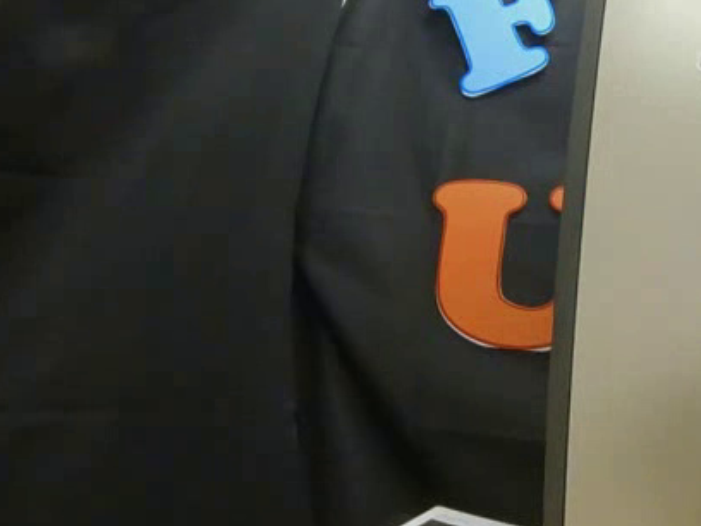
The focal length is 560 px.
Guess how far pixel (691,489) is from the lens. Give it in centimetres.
29.8 centimetres.
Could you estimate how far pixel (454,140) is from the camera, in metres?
0.866 metres.
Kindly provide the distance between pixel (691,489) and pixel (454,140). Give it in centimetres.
70.2 centimetres.
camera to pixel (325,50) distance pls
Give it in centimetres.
90.2 centimetres.
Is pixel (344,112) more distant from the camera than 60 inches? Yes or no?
No.
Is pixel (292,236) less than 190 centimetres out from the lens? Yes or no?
Yes.
